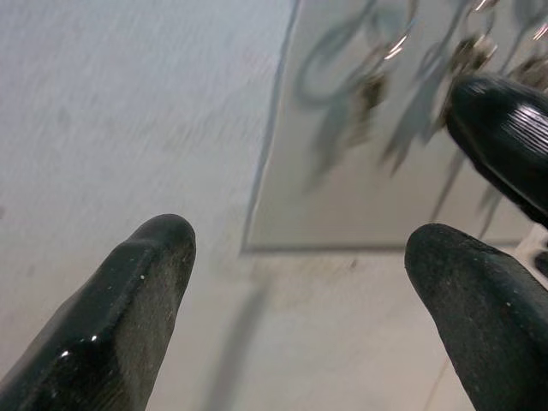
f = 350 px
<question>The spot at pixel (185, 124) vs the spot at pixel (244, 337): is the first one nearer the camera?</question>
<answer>Yes</answer>
